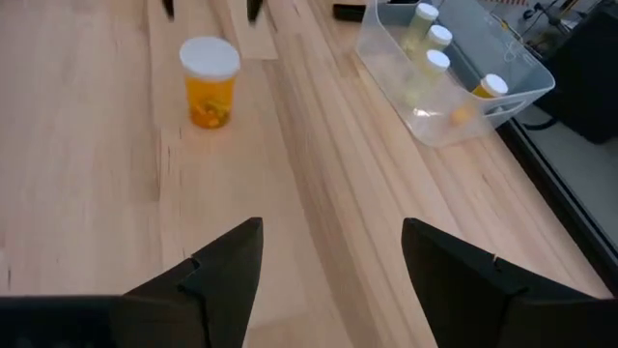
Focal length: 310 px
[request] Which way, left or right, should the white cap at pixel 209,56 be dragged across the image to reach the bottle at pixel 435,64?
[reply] Right
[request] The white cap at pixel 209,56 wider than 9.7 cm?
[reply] No
